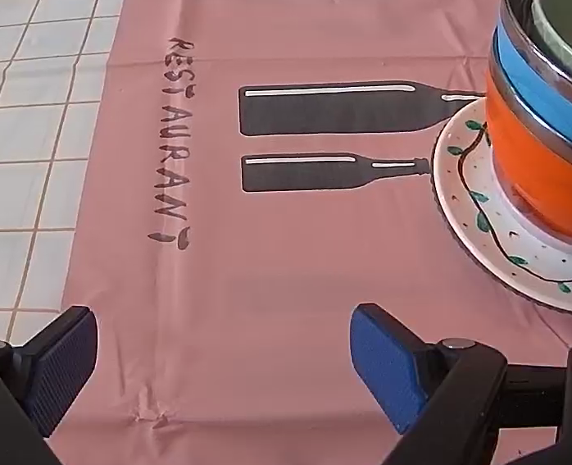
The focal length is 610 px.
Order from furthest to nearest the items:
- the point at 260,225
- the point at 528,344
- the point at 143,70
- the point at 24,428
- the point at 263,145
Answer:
the point at 143,70 → the point at 263,145 → the point at 260,225 → the point at 528,344 → the point at 24,428

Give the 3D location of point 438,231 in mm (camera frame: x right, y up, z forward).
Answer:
(74, 0, 292)

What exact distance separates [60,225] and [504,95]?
21.3cm

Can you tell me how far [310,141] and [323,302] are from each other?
0.100 meters

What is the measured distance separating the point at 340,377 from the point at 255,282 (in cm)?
5.8

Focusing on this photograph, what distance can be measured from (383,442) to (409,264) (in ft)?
0.284

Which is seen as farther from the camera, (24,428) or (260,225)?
(260,225)

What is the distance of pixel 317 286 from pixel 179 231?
0.231 feet

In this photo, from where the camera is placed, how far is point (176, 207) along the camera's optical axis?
0.975ft

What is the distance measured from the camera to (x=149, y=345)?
9.82 inches

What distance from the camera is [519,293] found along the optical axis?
0.252 m

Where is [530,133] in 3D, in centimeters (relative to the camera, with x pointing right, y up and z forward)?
(9.5, 3.6, 22.0)

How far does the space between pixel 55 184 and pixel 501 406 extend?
0.266m

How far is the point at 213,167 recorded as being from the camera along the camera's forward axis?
0.314 metres

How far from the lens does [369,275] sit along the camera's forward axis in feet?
0.908

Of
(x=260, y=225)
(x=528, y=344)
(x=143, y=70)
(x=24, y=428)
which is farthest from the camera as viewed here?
(x=143, y=70)

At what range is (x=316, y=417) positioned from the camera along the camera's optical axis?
0.765 feet

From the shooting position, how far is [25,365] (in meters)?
0.098

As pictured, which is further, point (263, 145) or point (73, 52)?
point (73, 52)

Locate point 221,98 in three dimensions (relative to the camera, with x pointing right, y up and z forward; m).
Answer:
(-0.037, 0.077, 0.346)

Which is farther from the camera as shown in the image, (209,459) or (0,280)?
(0,280)

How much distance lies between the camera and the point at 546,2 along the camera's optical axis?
0.230m

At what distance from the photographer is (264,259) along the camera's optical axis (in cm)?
27.9
